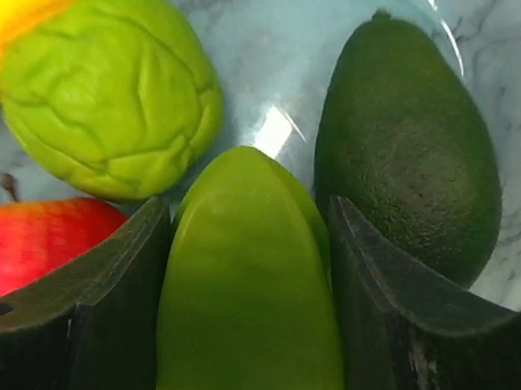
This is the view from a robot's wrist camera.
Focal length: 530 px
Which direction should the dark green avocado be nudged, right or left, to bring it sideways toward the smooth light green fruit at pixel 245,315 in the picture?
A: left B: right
A: left
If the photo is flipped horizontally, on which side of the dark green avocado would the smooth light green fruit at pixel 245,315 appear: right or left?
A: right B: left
A: right
